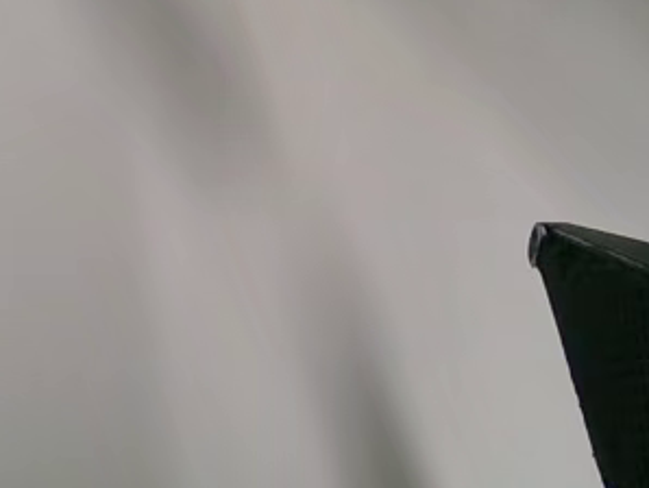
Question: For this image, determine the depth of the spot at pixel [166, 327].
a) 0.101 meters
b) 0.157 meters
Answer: b

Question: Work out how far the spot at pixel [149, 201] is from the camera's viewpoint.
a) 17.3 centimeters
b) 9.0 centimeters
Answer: a

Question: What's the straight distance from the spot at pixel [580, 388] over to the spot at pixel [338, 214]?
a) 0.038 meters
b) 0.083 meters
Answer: b

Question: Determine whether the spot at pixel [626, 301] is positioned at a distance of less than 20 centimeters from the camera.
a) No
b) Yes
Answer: b

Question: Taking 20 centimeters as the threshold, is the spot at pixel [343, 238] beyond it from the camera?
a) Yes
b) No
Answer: b

